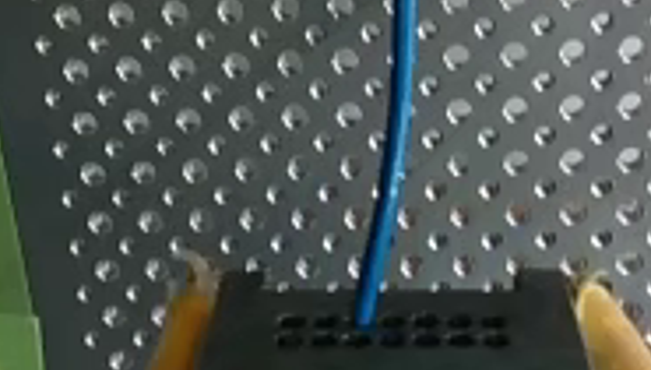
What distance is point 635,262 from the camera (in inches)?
15.29

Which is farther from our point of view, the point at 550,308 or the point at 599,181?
the point at 599,181

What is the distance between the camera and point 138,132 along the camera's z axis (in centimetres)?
39.9

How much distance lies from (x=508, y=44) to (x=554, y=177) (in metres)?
0.05

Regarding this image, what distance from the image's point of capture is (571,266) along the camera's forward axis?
39.3 centimetres

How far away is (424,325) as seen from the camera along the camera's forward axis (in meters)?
0.11

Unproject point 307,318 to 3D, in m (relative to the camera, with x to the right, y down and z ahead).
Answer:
(-0.002, 0.014, 0.115)

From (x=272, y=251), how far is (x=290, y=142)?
0.04 meters

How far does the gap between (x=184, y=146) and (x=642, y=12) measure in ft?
0.56

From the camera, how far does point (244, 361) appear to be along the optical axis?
4.28 inches

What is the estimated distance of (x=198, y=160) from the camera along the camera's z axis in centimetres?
39.8

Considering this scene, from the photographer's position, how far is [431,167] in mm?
385

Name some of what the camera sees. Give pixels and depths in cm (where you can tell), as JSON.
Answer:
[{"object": "connector", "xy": [392, 357], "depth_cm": 10.7}, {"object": "blue cable", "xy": [399, 44]}]

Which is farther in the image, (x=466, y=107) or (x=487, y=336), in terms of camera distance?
(x=466, y=107)

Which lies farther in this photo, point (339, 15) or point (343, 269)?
point (343, 269)

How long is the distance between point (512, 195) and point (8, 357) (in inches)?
8.47

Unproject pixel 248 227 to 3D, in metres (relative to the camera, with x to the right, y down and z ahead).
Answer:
(-0.029, 0.016, 0.405)

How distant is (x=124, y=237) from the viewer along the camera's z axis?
0.41 m
